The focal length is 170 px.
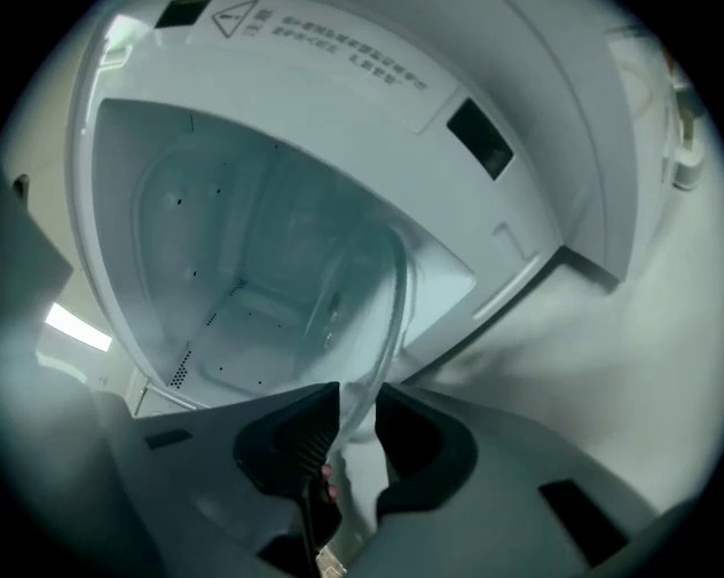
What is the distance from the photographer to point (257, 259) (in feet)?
1.011

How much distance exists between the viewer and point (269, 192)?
234 mm

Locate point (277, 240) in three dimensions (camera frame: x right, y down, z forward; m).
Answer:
(-0.151, -0.087, 0.288)

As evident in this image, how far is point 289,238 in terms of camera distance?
0.289 metres

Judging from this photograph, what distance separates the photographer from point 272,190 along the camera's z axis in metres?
0.232

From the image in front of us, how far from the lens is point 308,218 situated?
268mm

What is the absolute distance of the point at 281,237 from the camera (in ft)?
0.934

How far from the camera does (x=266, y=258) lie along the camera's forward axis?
0.309m

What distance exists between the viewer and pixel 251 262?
313 millimetres

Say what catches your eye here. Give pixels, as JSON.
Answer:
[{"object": "plate", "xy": [368, 306]}]

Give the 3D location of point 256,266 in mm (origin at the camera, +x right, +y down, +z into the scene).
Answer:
(-215, -48, 319)
